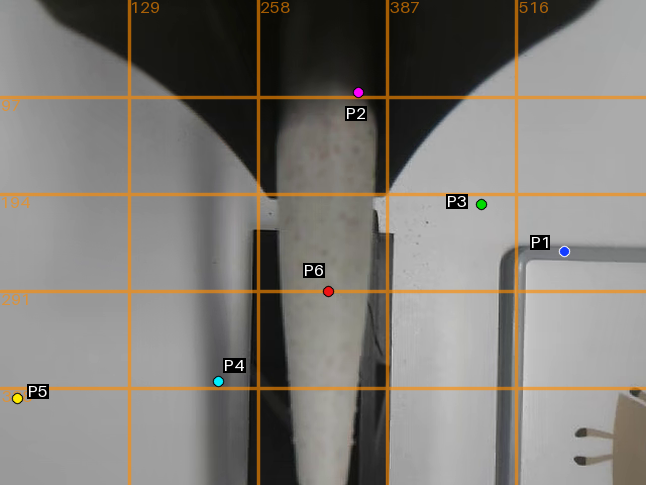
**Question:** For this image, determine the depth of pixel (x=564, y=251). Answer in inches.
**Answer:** Around 11.0 in.

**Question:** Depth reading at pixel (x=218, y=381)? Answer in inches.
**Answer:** Pixel (x=218, y=381) sits about 10.6 in away.

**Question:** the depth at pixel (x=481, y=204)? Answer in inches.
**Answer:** That's 11.1 in.

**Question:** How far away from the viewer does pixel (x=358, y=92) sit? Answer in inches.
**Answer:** Close to 3.0 in.

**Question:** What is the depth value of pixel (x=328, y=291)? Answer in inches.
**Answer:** Approximately 3.0 in.

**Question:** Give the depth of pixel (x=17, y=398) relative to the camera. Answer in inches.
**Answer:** Estimated at 10.3 in.

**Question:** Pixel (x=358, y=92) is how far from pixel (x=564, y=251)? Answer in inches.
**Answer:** Looks like 9.5 in.

